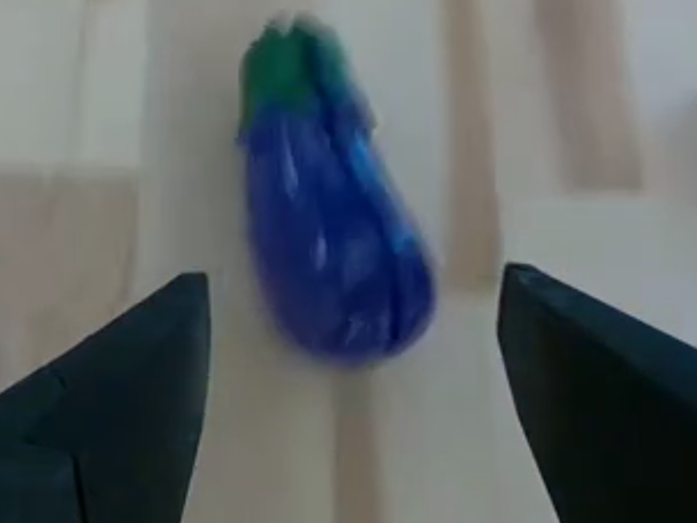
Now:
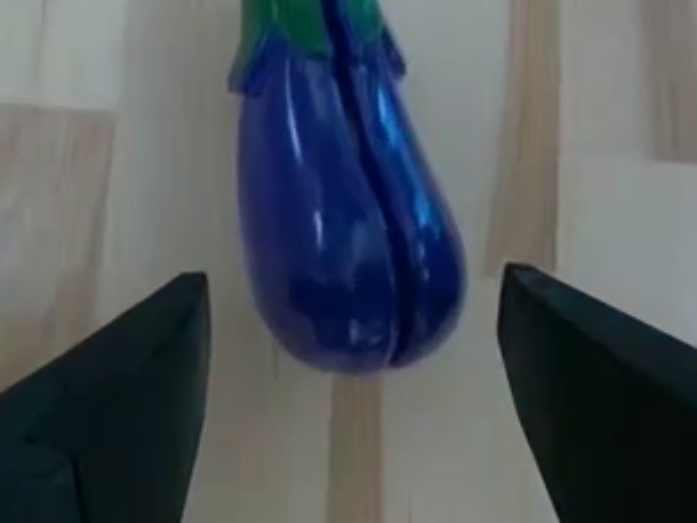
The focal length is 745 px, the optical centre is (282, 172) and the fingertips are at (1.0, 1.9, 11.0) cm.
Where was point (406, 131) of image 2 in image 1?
[385, 171]
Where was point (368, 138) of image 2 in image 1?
[356, 176]
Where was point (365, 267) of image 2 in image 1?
[361, 277]
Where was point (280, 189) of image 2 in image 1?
[283, 221]
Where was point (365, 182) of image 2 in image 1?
[358, 209]
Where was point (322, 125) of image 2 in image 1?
[316, 168]
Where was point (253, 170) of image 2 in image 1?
[260, 208]
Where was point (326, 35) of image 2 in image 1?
[315, 99]
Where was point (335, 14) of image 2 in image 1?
[320, 83]
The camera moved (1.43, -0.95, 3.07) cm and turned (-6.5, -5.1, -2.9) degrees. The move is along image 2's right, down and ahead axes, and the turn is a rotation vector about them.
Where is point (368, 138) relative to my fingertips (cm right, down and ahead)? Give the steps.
Same point in image 1: (356, 176)
Lens distortion: small
Corrected for the turn = (356, 176) rotated by (6.5, 5.1, 2.9) degrees = (426, 96)
Disparity in x = 426 − 368 = 58 px
Pixels from centre = 426 − 282 = 144 px
Depth = (focal length × move right − pixels from centre × move ahead) / disparity = (745 × 1.43 − 144 × 3.07) / 58 = (1065.35 − 442.08) / 58 = 623.27 / 58 = 10.7 cm
Right of the camera = (x − centre x) × depth / focal length = (368 − 282) × 10.7 / 745 = 1.2 cm
Down from the camera = (y − centre y) × depth / focal length = (138 − 172) × 10.7 / 745 = -0.5 cm
From the fingertips = (right, down, depth) − fingertips = (1.2, -0.5, 10.7) − (1.0, 1.9, 11.0) = (0.2, -2.4, -0.3) cm
Between the fingers? no
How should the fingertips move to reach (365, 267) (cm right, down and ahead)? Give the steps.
Same point in image 1: (361, 277)
Lens distortion: small
Corrected for the turn = (361, 277) rotated by (6.5, 5.1, 2.9) degrees = (424, 198)
Disparity in y = 198 − 267 = -69 px
Pixels from centre = 198 − 172 = 26 px
Depth = (focal length × move down − pixels from centre × move ahead) / disparity = (745 × (-0.95) − 26 × 3.07) / (-69) = (-707.75 − 79.82) / (-69) = -787.57 / (-69) = 11.4 cm
Right of the camera = (x − centre x) × depth / focal length = (365 − 282) × 11.4 / 745 = 1.3 cm
Down from the camera = (y − centre y) × depth / focal length = (267 − 172) × 11.4 / 745 = 1.5 cm
From the fingertips = (right, down, depth) − fingertips = (1.3, 1.5, 11.4) − (1.0, 1.9, 11.0) = (0.3, -0.4, 0.4) cm
Between the fingers? maybe
